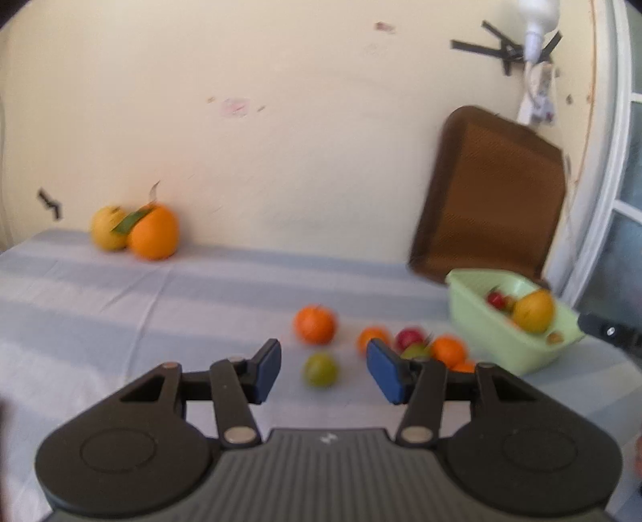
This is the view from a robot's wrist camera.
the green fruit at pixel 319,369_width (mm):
28
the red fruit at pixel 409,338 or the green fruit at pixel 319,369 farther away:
red fruit
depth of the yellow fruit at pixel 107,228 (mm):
334
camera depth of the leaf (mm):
338
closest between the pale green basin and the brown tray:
pale green basin
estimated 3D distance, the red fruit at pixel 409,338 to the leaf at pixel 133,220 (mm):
373
